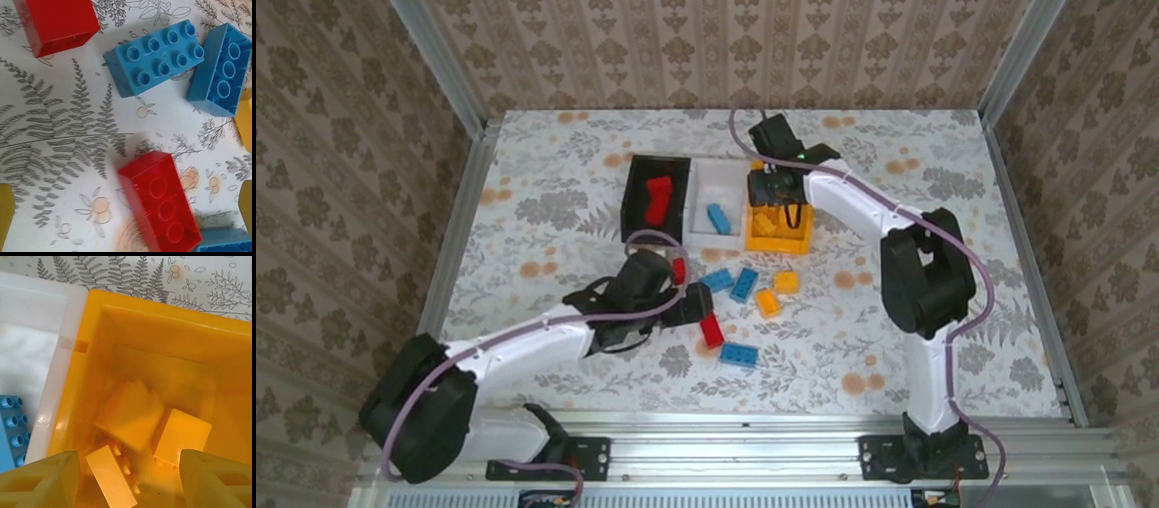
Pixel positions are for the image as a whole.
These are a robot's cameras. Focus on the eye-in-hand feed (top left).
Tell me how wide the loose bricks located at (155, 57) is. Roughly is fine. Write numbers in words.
thirty-one millimetres
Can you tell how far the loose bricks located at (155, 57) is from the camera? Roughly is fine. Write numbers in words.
one hundred fifty-two millimetres
